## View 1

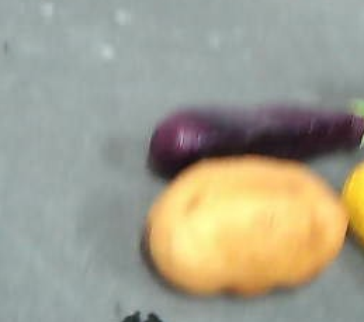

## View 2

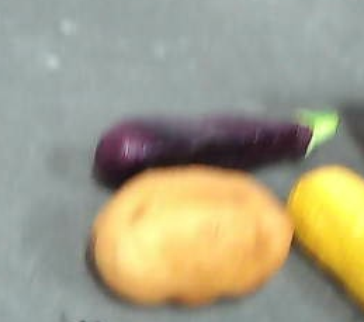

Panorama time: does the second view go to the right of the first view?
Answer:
yes
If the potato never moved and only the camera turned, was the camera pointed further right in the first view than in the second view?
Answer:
no
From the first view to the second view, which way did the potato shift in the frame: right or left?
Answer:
left
